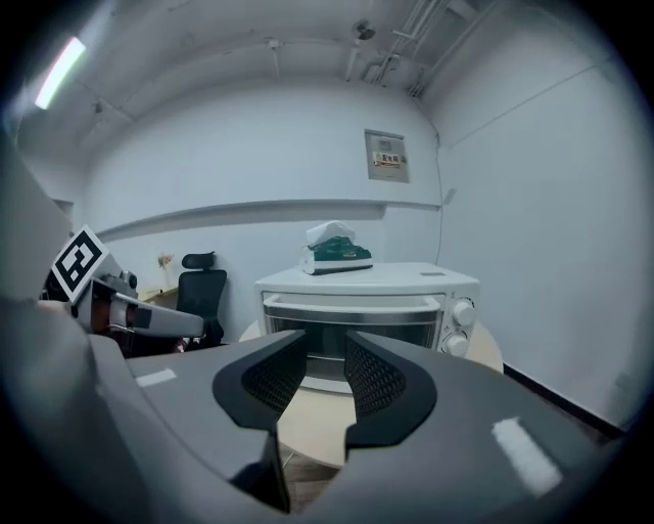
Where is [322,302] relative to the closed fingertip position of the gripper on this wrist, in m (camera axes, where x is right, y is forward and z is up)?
(-0.002, 0.147, -0.023)

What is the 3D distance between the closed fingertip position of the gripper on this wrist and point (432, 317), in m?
0.170

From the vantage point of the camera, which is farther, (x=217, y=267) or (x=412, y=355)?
(x=217, y=267)

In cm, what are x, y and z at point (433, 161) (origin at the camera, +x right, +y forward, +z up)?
(116.8, 134.3, 105.9)

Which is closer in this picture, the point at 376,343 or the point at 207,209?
the point at 376,343

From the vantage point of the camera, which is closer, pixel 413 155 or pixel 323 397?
pixel 323 397

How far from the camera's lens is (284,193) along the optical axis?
1.183m

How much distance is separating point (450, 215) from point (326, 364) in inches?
68.09

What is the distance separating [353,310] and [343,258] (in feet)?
0.458

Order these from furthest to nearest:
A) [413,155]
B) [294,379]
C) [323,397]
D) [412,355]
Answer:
[413,155] > [323,397] > [294,379] > [412,355]

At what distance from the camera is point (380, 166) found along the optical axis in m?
1.294

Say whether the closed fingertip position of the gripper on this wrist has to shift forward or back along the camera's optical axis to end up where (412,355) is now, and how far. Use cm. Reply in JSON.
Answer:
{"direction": "back", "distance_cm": 4.2}

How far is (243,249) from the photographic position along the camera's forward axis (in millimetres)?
1283

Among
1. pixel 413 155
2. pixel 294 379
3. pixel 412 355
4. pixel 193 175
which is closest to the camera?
pixel 412 355

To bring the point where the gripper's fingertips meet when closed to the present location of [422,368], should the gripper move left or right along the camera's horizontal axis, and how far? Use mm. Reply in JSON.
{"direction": "right", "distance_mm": 48}

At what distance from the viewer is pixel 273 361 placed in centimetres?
7.2

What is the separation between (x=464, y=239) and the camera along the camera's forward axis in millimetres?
1162

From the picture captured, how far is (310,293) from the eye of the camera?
0.258 metres

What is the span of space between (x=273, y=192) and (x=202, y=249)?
87.2cm

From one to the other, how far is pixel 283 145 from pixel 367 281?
4.687 feet

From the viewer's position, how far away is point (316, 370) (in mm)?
309

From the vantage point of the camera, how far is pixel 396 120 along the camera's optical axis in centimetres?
127.1

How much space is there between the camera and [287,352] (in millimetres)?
84

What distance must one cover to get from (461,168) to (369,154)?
0.932 meters

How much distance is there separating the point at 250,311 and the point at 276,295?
1310 mm

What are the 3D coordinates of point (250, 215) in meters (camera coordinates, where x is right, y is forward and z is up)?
(-0.686, 1.268, 0.372)

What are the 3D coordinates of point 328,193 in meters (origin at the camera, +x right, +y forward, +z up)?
(0.005, 1.229, 0.526)
